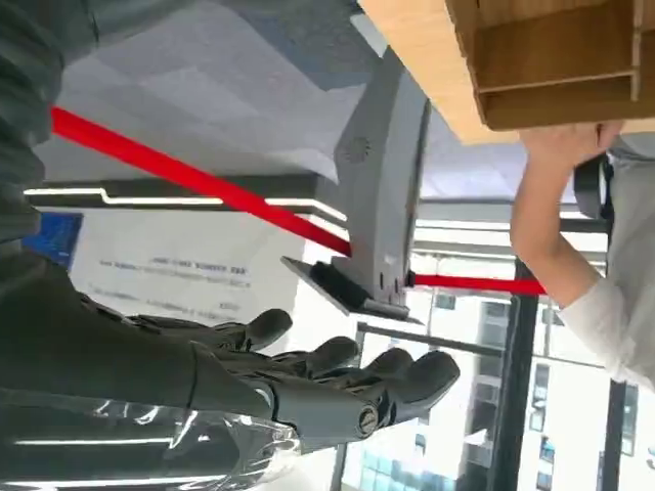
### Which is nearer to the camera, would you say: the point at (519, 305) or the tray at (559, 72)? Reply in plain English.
Of the point at (519, 305) and the tray at (559, 72), the camera is closer to the tray at (559, 72).

